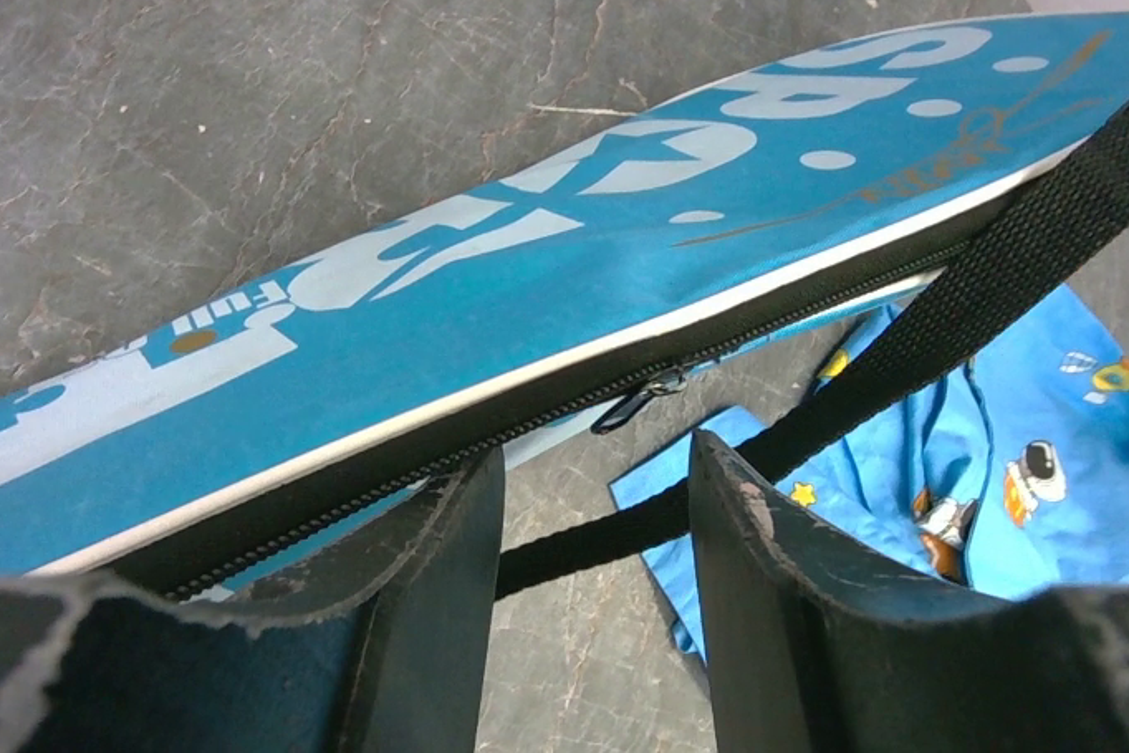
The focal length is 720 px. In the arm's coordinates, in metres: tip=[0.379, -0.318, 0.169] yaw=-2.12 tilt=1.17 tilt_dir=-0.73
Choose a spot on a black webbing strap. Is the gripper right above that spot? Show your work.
Black webbing strap: pixel (1073, 211)
Spot straight below the gripper: (447, 493)
Offset right in the image ≈ 0.088 m
Offset up in the image ≈ 0.047 m
Image right, in the arm's axes = (cos(yaw), sin(yaw)) = (cos(-2.12), sin(-2.12)) = (-0.522, -0.853)
Image up, in the arm's axes = (-sin(yaw), cos(yaw)) = (0.853, -0.522)
Move = offset right * image right + offset up * image up = 0.088 * (-0.522, -0.853) + 0.047 * (0.853, -0.522) = (-0.006, -0.100) m
New position = tip + move = (0.379, -0.318) + (-0.006, -0.100) = (0.373, -0.418) m
Length of the move = sqrt((-0.006)^2 + (-0.100)^2) = 0.100 m
Lined up (within 0.02 m)? 0.100 >= 0.02, so no
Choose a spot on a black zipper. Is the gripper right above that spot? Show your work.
Black zipper: pixel (244, 537)
Spot straight below the gripper: (447, 493)
Offset right in the image ≈ -0.064 m
Offset up in the image ≈ -0.018 m
Image right, in the arm's axes = (cos(yaw), sin(yaw)) = (cos(-2.12), sin(-2.12)) = (-0.522, -0.853)
Image up, in the arm's axes = (-sin(yaw), cos(yaw)) = (0.853, -0.522)
Move = offset right * image right + offset up * image up = -0.064 * (-0.522, -0.853) + (-0.018) * (0.853, -0.522) = (0.018, 0.064) m
New position = tip + move = (0.379, -0.318) + (0.018, 0.064) = (0.397, -0.254) m
Length of the move = sqrt(0.018^2 + 0.064^2) = 0.066 m
Lined up (within 0.02 m)? 0.066 >= 0.02, so no
